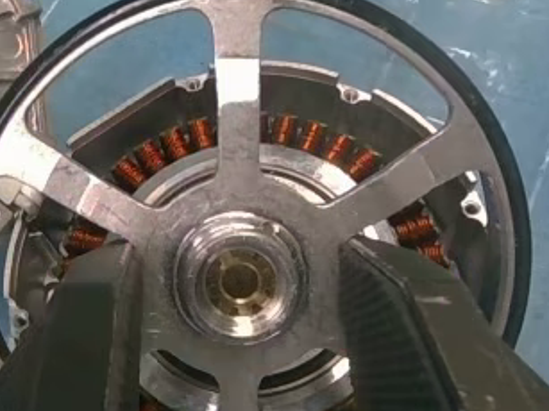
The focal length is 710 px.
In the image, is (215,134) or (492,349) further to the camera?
(215,134)

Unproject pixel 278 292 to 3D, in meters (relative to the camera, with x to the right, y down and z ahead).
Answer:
(0.000, 0.012, 0.099)

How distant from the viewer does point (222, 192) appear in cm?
9.6

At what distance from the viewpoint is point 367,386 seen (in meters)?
0.087

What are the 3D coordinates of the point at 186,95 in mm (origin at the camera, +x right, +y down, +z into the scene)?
(-13, -17, 106)

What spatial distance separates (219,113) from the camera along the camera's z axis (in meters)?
0.096

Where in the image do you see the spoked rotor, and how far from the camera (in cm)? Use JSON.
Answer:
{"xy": [240, 277], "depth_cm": 9.8}

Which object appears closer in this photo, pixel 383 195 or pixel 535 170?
pixel 383 195

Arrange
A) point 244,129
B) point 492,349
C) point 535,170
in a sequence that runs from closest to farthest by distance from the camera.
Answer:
point 492,349
point 244,129
point 535,170

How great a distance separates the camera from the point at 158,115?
0.349 feet

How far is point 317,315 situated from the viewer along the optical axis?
101 mm

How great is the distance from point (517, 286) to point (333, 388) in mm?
31

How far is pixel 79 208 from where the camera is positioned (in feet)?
0.315

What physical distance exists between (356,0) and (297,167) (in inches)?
1.03

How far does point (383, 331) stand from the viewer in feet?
0.270

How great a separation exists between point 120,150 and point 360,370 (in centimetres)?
4.8

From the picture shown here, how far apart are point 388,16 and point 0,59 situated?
0.269 ft

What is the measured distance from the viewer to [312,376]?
0.367 feet
